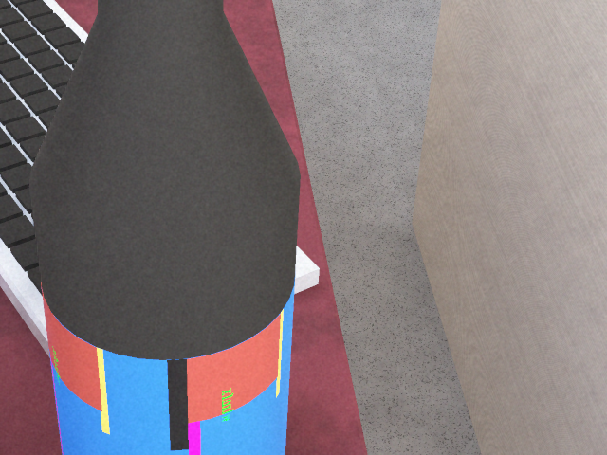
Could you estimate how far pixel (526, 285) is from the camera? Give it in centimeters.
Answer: 124.4 cm.
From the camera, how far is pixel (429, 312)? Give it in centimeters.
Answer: 163.5 cm.
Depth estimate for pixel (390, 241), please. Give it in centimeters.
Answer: 174.6 cm.
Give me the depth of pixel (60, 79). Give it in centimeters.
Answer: 68.3 cm.
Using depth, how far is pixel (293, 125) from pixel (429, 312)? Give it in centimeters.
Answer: 97.7 cm.
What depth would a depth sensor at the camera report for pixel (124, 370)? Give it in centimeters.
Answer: 34.1 cm.
